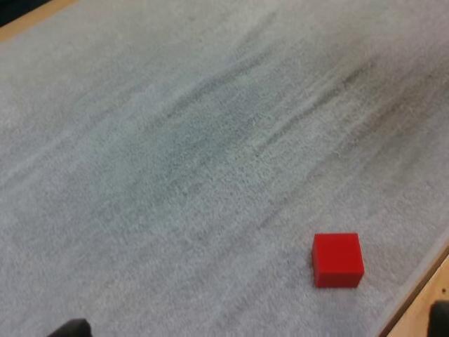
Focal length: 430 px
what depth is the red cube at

From the lens, the red cube is about 368 millimeters away.

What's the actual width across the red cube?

The estimated width of the red cube is 44 millimeters.

